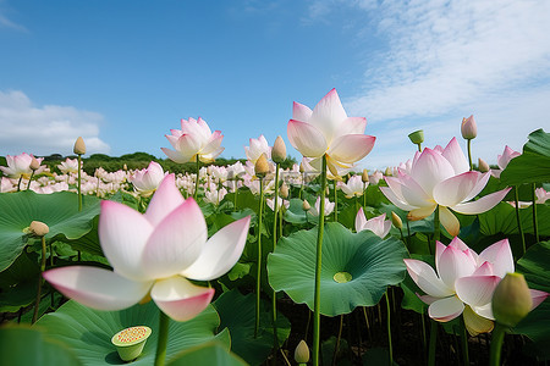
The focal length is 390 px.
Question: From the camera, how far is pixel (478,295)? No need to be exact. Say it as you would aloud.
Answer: Sixty-five centimetres

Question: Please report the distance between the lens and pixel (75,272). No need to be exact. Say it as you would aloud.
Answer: Forty-three centimetres

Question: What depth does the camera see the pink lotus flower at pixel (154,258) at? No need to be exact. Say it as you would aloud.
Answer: Forty-four centimetres

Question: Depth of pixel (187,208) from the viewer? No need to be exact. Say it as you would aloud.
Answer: Forty-four centimetres

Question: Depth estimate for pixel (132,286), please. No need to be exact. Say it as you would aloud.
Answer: Forty-five centimetres

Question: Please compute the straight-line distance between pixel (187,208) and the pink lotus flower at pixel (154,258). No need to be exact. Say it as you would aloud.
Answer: Seven centimetres

